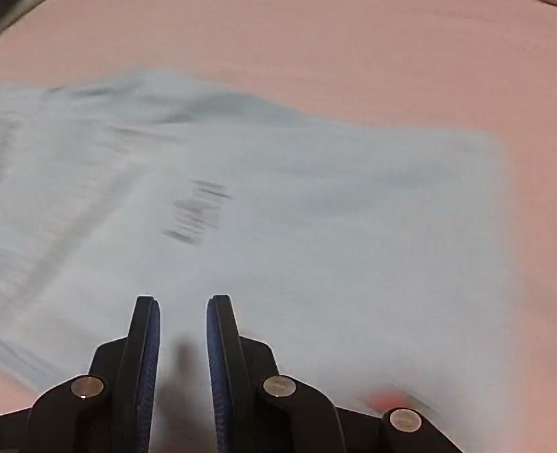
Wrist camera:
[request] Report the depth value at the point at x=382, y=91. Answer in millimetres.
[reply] 267
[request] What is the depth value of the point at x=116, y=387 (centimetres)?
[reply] 7.7
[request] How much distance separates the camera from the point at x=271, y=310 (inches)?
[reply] 6.7
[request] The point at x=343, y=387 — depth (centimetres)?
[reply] 14.9
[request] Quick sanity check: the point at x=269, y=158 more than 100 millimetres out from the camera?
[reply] Yes
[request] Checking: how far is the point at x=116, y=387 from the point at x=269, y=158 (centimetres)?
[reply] 16.3
